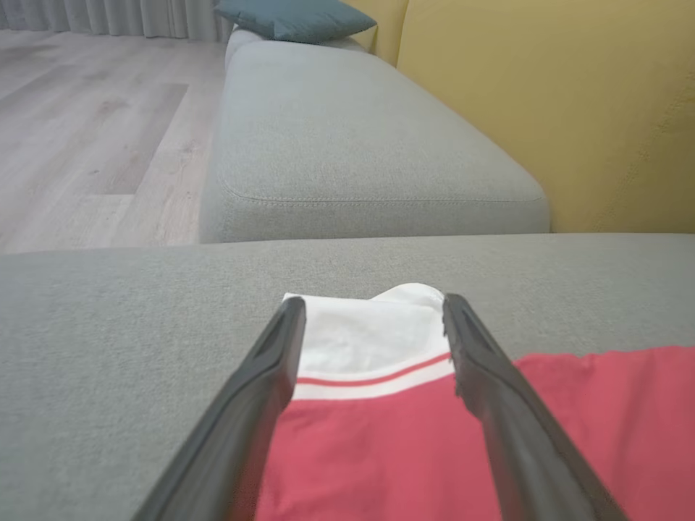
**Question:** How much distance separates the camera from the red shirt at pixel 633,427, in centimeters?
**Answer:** About 18.8 centimeters from the camera.

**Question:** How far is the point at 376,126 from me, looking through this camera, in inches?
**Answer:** The depth is 24.5 inches.

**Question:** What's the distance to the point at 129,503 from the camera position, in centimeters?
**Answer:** It's roughly 15.5 centimeters from the lens.

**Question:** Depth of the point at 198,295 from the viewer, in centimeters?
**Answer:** It's 26.7 centimeters away.

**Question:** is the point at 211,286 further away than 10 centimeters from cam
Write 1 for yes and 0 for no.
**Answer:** 1

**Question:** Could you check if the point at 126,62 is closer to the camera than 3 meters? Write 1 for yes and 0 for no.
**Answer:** 1

